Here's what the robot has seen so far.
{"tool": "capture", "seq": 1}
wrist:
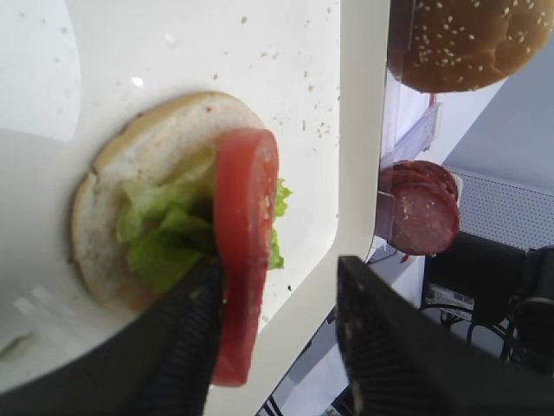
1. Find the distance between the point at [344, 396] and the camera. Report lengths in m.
about 0.592m
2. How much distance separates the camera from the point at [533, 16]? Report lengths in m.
about 0.207m
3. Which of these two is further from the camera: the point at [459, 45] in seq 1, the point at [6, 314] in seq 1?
the point at [459, 45] in seq 1
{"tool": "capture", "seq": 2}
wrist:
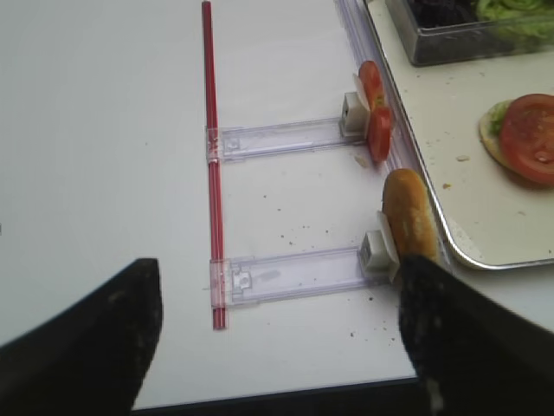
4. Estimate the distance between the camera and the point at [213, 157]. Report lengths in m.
about 0.407m
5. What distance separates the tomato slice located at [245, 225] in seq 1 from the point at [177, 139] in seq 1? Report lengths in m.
about 0.041m
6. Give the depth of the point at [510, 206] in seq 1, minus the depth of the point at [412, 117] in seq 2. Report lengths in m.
1.238m
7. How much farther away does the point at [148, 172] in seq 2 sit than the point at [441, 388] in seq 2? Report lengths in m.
about 0.307m
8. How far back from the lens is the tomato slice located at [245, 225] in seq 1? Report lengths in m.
about 0.115m
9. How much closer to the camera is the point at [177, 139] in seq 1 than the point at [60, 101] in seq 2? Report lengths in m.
0.320m
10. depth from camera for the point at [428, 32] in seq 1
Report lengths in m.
about 0.225m
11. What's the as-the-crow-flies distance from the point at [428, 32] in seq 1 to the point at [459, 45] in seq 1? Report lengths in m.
about 0.017m
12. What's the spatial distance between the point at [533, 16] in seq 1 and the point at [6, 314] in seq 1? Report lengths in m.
about 0.248m
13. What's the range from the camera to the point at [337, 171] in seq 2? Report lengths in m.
about 0.392m
